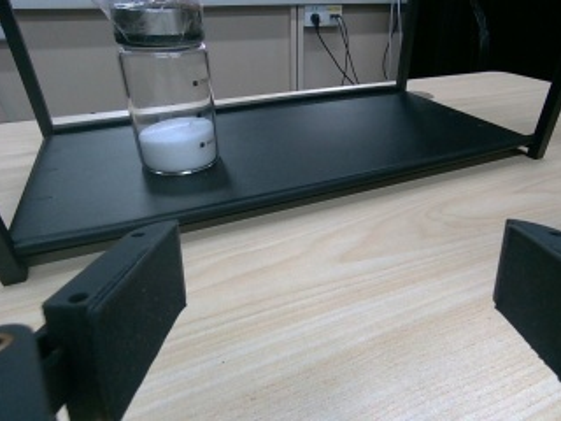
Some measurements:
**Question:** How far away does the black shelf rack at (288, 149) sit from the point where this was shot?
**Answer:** about 312 millimetres

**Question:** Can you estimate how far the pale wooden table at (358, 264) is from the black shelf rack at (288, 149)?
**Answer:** about 140 millimetres

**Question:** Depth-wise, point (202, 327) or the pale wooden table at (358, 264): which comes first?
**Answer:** point (202, 327)

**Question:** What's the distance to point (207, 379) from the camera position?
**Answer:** about 146 millimetres

